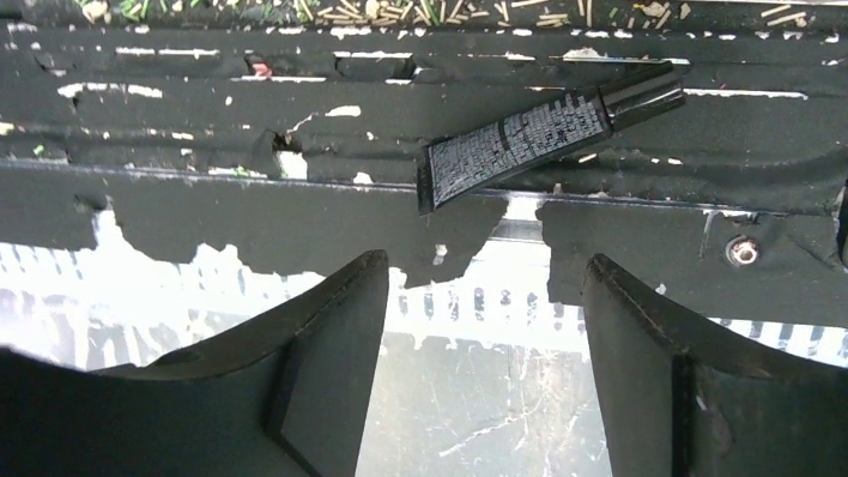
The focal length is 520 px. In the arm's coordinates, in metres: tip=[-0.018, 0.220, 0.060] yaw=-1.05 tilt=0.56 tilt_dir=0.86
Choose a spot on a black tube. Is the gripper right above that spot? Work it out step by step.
Black tube: pixel (468, 161)
Spot straight below the gripper: (512, 204)
Gap right in the picture ≈ -0.014 m
Gap up in the picture ≈ 0.020 m
Picture right, in the arm's axes = (cos(yaw), sin(yaw)) = (cos(-1.05), sin(-1.05)) = (0.498, -0.867)
Picture up, in the arm's axes = (-sin(yaw), cos(yaw)) = (0.867, 0.498)
Move = gap right · picture right + gap up · picture up = -0.014 · (0.498, -0.867) + 0.020 · (0.867, 0.498) = (0.010, 0.022) m
Target = tip + move = (-0.018, 0.220) + (0.010, 0.022) = (-0.008, 0.242) m
Distance to move = √(0.010² + 0.022²) = 0.024 m
Lined up (within 0.02 m)? 0.024 ≥ 0.02, so no
